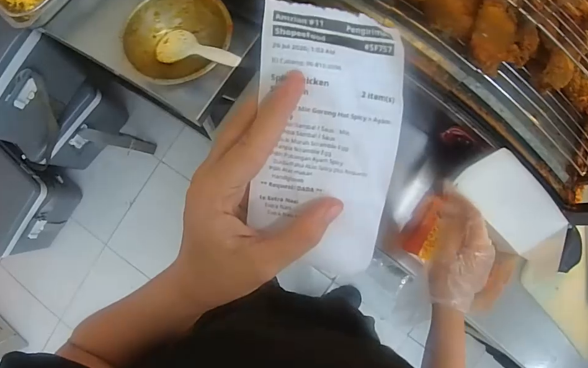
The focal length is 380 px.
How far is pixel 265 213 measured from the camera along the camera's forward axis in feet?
0.72

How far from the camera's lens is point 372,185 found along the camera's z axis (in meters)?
0.22

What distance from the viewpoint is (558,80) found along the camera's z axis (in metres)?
0.45

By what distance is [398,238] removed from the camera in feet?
2.04

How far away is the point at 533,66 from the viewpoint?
451 millimetres

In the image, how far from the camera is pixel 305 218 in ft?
0.69

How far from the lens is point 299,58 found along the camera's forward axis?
190 millimetres

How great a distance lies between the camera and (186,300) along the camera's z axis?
0.23 meters

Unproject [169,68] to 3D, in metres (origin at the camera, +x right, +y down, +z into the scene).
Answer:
(-0.197, -0.194, 0.586)

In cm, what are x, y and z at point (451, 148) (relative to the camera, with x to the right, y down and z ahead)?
(25.0, -5.8, 56.1)

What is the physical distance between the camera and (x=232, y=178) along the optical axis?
7.52 inches

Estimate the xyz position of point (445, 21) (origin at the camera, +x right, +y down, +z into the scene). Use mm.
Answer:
(215, -219, 456)
